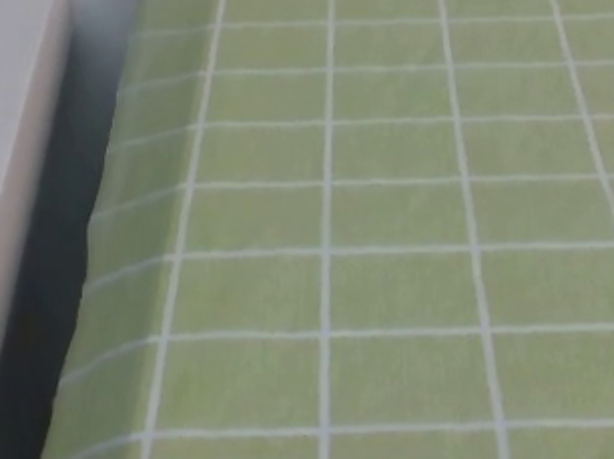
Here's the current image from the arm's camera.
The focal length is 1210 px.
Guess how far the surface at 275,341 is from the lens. Somewhere near 362mm.
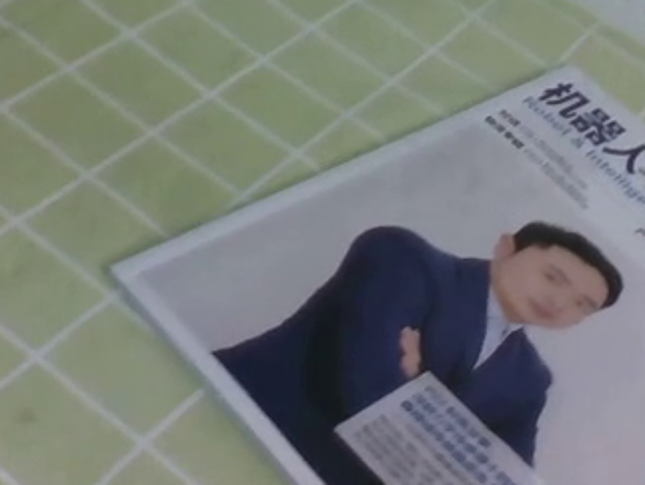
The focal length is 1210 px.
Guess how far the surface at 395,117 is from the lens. Somewhere near 559mm.
